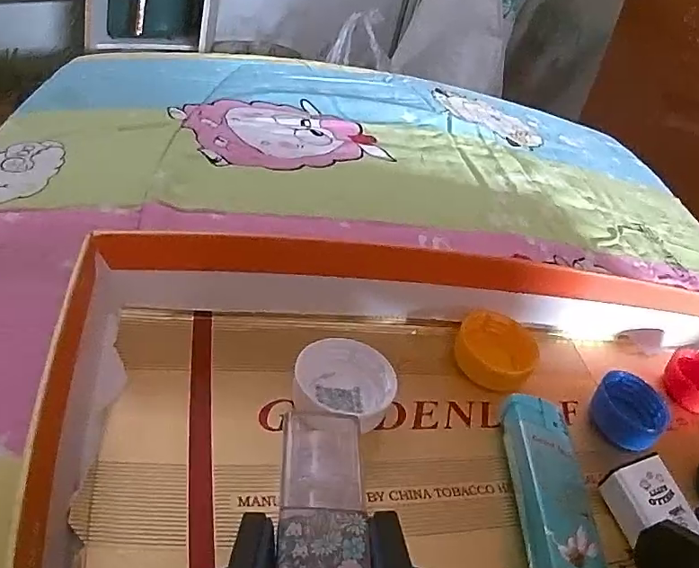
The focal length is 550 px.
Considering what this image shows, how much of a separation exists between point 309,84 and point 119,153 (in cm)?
18.4

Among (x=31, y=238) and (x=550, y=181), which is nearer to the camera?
(x=31, y=238)

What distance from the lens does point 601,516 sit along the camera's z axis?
14.6cm

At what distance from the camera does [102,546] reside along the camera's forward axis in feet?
0.350

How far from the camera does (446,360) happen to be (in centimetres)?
18.9

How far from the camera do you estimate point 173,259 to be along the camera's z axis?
6.65 inches

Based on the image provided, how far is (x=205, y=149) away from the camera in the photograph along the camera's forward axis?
0.290 meters

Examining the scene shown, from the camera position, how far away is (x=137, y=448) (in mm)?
134

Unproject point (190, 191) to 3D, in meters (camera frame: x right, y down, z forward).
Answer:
(-0.074, -0.045, 0.252)

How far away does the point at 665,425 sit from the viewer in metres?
0.169

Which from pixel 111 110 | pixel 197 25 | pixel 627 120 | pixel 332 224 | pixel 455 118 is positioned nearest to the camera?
pixel 332 224

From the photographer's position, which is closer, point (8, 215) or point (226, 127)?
point (8, 215)

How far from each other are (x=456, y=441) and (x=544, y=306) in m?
0.076

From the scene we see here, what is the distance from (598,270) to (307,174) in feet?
0.536

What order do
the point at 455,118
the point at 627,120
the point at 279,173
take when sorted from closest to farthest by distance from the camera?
the point at 279,173
the point at 455,118
the point at 627,120

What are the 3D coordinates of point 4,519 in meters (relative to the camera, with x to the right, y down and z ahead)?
(-0.089, 0.057, 0.111)

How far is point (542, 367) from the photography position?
0.197 m

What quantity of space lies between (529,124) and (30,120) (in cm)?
39.8

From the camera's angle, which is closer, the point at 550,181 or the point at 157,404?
the point at 157,404

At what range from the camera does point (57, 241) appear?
204mm

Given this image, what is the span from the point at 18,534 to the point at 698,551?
15.9cm

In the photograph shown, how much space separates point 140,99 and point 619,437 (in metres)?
0.338

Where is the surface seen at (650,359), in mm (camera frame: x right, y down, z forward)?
(136, 28, 221)
